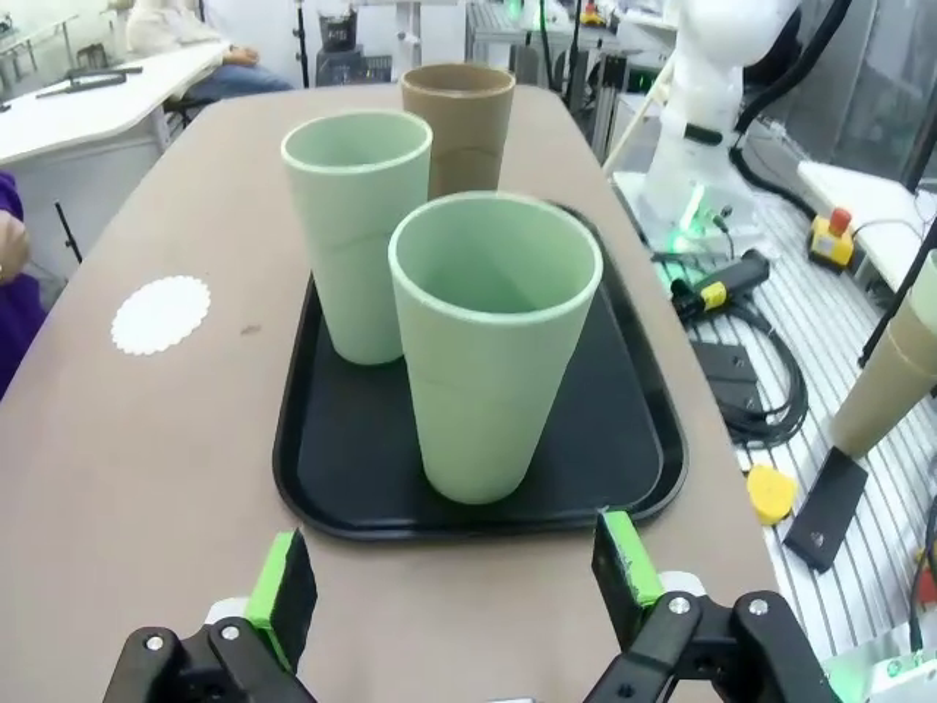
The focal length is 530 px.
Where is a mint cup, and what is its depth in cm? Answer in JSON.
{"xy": [495, 271], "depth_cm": 26.1}
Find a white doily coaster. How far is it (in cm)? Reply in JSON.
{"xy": [167, 308], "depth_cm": 41.4}
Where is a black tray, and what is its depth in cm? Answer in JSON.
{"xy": [346, 450], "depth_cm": 32.8}
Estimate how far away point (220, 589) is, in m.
0.261
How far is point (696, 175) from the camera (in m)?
0.706
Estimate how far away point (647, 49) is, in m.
2.194
